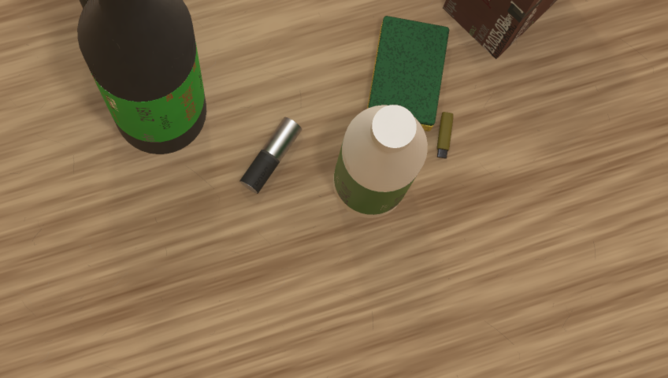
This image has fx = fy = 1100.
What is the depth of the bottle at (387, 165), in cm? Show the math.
Actual span: about 5.7 cm
Endpoints: (343, 139), (412, 181)
Span in pixels = sqrt((412 - 343)^2 + (181 - 139)^2) = 81 px
Distance from the camera = focal length * actual span / span in pixels = 1100 * 5.7 / 81 = 77.4 cm
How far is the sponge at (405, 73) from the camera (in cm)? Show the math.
Actual span: about 5.6 cm
Endpoints: (374, 68), (441, 79)
Span in pixels = sqrt((441 - 374)^2 + (79 - 68)^2) = 68 px
Distance from the camera = focal length * actual span / span in pixels = 1100 * 5.6 / 68 = 90.6 cm
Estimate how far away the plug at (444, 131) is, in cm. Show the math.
Actual span: about 3.8 cm
Endpoints: (441, 158), (447, 112)
Span in pixels = sqrt((447 - 441)^2 + (158 - 112)^2) = 46 px
Distance from the camera = focal length * actual span / span in pixels = 1100 * 3.8 / 46 = 90.9 cm
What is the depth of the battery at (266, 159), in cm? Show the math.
Actual span: about 6.7 cm
Endpoints: (247, 188), (294, 121)
Span in pixels = sqrt((294 - 247)^2 + (188 - 121)^2) = 82 px
Distance from the camera = focal length * actual span / span in pixels = 1100 * 6.7 / 82 = 89.9 cm
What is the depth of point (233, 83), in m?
0.920
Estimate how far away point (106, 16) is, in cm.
67.2
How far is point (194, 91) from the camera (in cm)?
81.0
